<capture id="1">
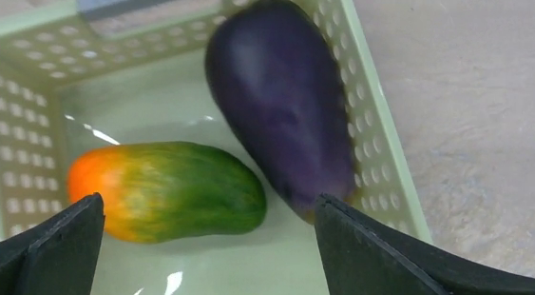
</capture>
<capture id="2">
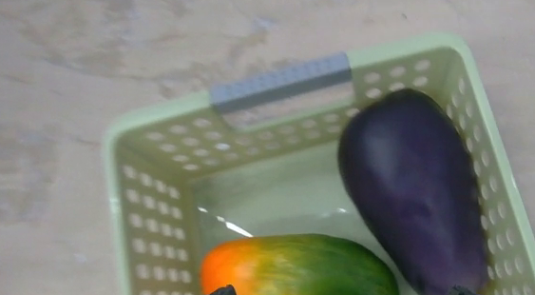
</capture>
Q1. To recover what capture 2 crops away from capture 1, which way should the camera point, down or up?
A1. down

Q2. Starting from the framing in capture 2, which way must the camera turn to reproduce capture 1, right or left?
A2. right

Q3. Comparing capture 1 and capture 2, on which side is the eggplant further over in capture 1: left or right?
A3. left

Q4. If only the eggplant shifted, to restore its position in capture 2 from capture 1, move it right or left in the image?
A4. right

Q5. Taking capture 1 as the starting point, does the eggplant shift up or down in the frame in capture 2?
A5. down

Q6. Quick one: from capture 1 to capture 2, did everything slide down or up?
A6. down

